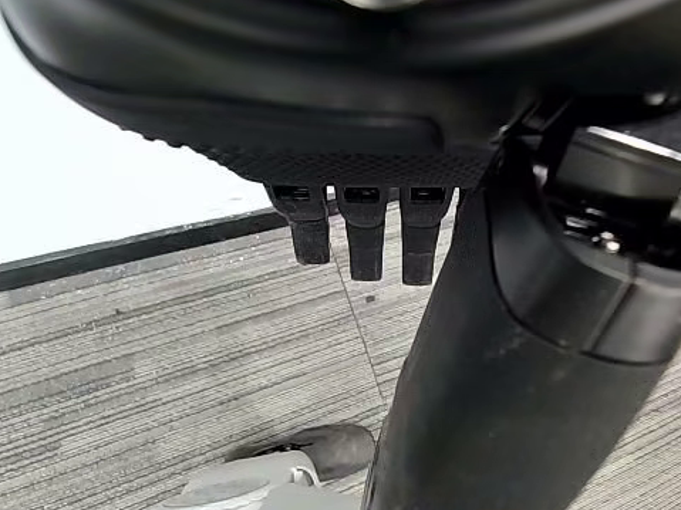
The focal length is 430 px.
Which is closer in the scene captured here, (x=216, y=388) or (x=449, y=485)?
(x=449, y=485)

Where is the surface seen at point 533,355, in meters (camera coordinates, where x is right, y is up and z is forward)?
(0.030, -0.016, 0.064)

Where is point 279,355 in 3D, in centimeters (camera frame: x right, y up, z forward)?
(-8.4, -14.3, 63.2)

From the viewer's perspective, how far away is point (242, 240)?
668mm

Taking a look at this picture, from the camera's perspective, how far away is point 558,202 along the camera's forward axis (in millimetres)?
61

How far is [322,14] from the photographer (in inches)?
1.89

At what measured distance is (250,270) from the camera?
2.162 feet

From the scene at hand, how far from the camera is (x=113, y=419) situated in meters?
0.595

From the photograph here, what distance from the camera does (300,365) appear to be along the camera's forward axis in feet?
2.069

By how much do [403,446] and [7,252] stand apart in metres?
0.656

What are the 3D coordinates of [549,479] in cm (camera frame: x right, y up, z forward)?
(3.9, -4.2, 7.6)

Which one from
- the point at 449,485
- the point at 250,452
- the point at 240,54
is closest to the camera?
the point at 240,54

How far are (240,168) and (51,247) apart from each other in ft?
2.063

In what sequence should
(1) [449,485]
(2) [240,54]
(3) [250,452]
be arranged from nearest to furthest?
(2) [240,54] < (1) [449,485] < (3) [250,452]

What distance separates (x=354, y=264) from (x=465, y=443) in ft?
0.345

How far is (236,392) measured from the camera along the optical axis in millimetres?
616

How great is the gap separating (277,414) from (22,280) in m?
0.367

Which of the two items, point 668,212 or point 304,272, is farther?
point 304,272

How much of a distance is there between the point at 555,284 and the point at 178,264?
2.121 ft

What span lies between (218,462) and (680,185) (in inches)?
25.18

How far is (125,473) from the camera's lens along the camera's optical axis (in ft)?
1.904

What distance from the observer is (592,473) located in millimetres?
77

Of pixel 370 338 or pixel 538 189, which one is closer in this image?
pixel 538 189
